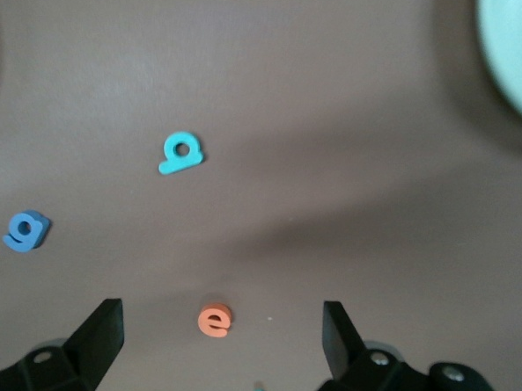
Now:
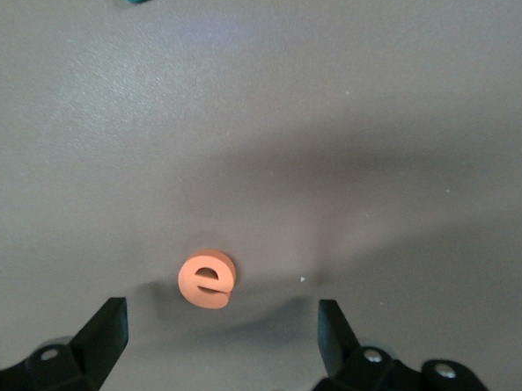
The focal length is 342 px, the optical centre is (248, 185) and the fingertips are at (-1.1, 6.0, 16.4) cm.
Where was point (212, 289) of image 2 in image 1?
[217, 326]
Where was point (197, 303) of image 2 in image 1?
[208, 334]
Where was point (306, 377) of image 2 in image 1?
[285, 372]
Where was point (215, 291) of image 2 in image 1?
[219, 327]
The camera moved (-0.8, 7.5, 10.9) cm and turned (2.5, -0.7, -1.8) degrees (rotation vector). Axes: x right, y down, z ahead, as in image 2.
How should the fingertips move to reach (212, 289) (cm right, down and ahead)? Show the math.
Match in image 1: (217, 326)
Lens distortion: small
With the camera's turn undone = (217, 326) rotated by (-2.5, 0.7, 1.8) degrees = (216, 343)
Disparity in y = 343 - 289 = 54 px
Pixels from centre = 343 - 185 = 158 px
Depth = (focal length · move down - pixels from centre · move ahead) / disparity = (342 · 7.5 - 158 · 10.9) / 54 = (2565 - 1722.2) / 54 = 842.8 / 54 = 15.6 cm
Right of the camera = (x - centre x) · depth / focal length = (212 - 248) · 15.6 / 342 = -1.6 cm
Down from the camera = (y - centre y) · depth / focal length = (289 - 185) · 15.6 / 342 = 4.7 cm
Offset = (right, down, depth) - fingertips = (-1.6, 4.7, 15.6) - (-1.1, 6.0, 16.4) = (-0.5, -1.3, -0.8) cm
Between the fingers? maybe
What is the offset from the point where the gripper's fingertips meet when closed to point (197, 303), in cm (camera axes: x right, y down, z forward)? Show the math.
Match in image 1: (208, 334)
Lens distortion: small
With the camera's turn undone = (208, 334) rotated by (-2.5, 0.7, 1.8) degrees = (206, 351)
Disparity in y = 351 - 303 = 48 px
Pixels from centre = 351 - 185 = 166 px
Depth = (focal length · move down - pixels from centre · move ahead) / disparity = (342 · 7.5 - 166 · 10.9) / 48 = (2565 - 1809.4) / 48 = 755.6 / 48 = 15.7 cm
Right of the camera = (x - centre x) · depth / focal length = (197 - 248) · 15.7 / 342 = -2.3 cm
Down from the camera = (y - centre y) · depth / focal length = (303 - 185) · 15.7 / 342 = 5.4 cm
Offset = (right, down, depth) - fingertips = (-2.3, 5.4, 15.7) - (-1.1, 6.0, 16.4) = (-1.2, -0.6, -0.7) cm
Between the fingers? yes
